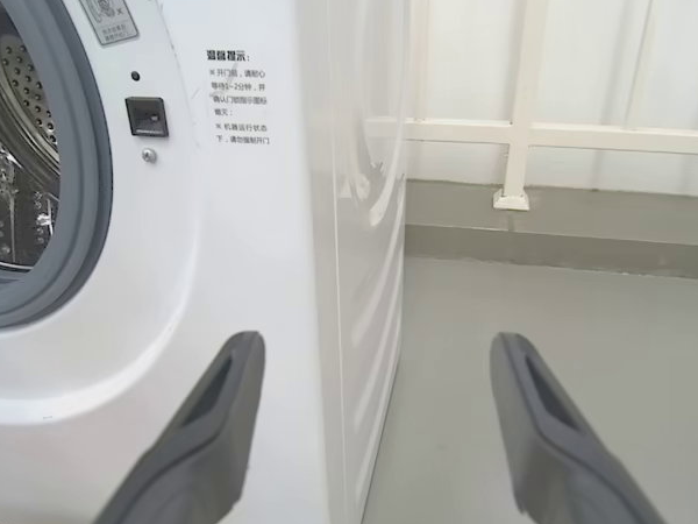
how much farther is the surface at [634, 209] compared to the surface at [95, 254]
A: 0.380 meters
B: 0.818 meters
B
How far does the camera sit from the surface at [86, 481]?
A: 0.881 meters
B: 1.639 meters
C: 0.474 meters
C
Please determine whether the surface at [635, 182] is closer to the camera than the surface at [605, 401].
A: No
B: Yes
A
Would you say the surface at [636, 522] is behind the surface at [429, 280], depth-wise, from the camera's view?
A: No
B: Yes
A
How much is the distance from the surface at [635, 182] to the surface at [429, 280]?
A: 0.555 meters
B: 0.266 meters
A
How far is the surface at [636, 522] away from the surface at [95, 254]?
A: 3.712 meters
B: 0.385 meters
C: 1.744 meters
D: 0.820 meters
B
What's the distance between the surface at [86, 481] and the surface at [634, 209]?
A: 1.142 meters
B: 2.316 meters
A
